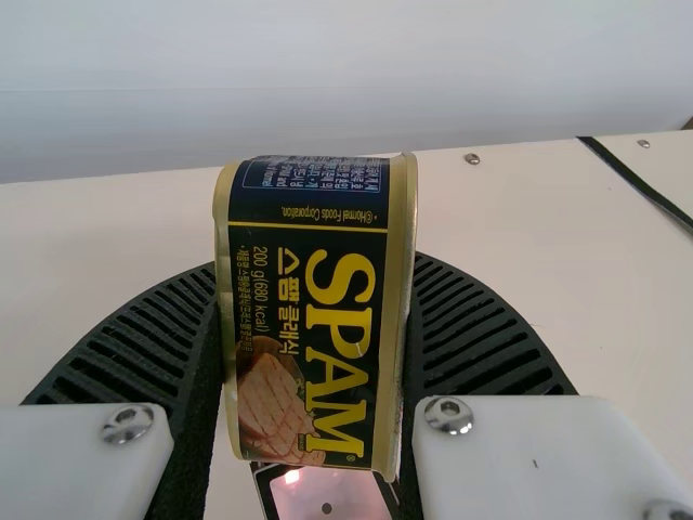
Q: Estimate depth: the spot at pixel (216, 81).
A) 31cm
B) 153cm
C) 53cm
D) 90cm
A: A)
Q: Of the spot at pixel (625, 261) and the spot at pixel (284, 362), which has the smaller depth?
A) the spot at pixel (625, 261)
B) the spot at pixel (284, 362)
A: B)
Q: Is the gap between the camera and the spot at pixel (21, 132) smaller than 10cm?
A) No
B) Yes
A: A)
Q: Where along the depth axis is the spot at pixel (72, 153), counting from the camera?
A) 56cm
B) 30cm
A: B)
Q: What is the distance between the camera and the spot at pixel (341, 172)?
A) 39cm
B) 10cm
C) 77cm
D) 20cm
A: B)
